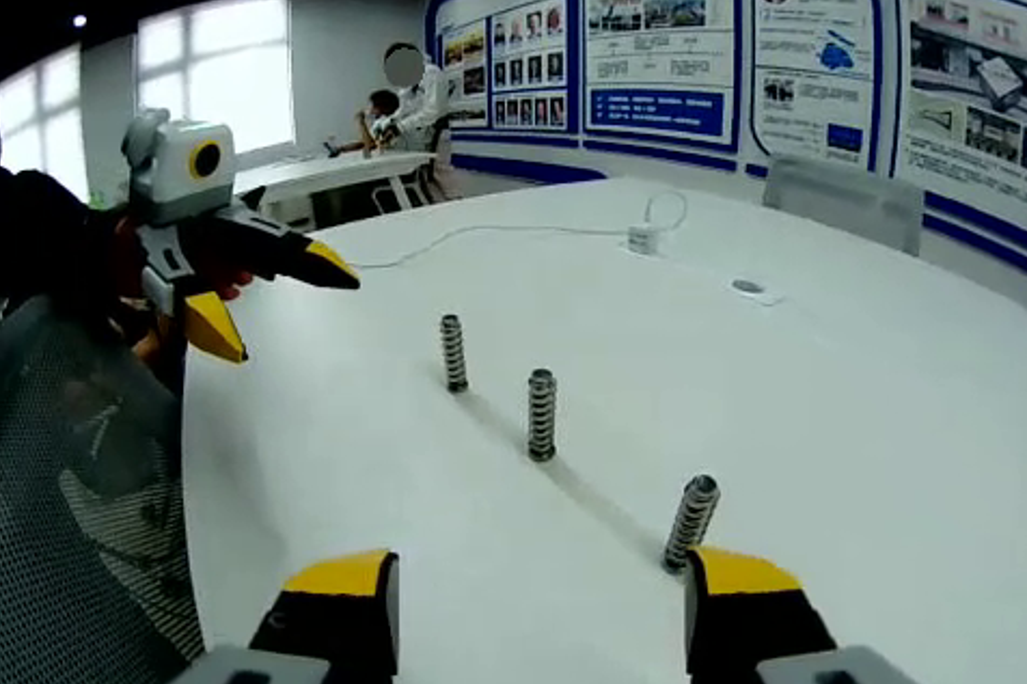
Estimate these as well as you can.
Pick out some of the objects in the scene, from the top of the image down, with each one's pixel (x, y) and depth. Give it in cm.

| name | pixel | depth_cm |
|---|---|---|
| white desk | [285, 180] | 183.6 |
| grey chair | [857, 201] | 88.4 |
| white power adapter | [641, 238] | 60.6 |
| metal spring | [452, 335] | 31.3 |
| metal spring | [542, 385] | 24.8 |
| metal spring | [700, 501] | 17.1 |

